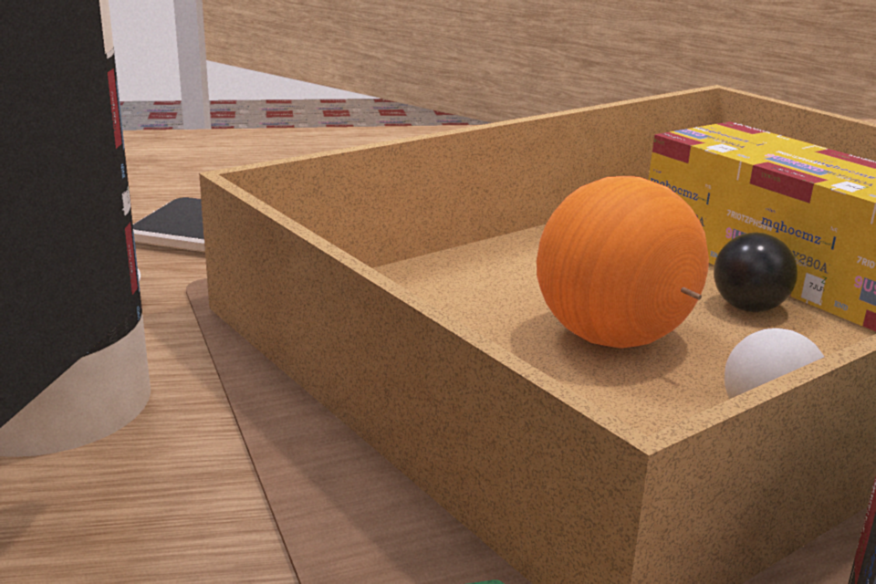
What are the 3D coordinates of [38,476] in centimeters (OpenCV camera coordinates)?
(-15.7, 7.3, 38.5)

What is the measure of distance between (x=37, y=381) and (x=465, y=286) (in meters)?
0.283

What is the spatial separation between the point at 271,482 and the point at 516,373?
0.402ft

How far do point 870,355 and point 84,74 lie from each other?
0.903 ft

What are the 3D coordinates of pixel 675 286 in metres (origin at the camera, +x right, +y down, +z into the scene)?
(0.108, -0.003, 0.446)

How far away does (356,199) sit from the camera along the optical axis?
1.786 feet

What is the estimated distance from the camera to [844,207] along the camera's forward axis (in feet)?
1.662

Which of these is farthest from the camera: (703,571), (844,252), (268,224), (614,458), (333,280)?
(844,252)

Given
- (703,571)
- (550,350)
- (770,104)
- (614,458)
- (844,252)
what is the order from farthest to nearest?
(770,104)
(844,252)
(550,350)
(703,571)
(614,458)

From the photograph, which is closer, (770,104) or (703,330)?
(703,330)

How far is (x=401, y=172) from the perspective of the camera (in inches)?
21.92

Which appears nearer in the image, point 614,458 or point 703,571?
point 614,458

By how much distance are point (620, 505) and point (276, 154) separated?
0.561 meters

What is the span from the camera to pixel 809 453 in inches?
13.05

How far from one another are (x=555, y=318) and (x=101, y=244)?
0.255m

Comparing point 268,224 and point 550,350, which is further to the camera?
point 550,350

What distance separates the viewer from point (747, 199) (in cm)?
55.4

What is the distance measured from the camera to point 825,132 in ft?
2.101

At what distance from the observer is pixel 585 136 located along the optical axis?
0.636 m

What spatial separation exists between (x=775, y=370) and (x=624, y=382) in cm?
7.6

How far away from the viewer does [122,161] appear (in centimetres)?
39.3

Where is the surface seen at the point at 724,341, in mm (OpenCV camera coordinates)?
(145, 25, 495)

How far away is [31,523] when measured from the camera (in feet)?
1.177
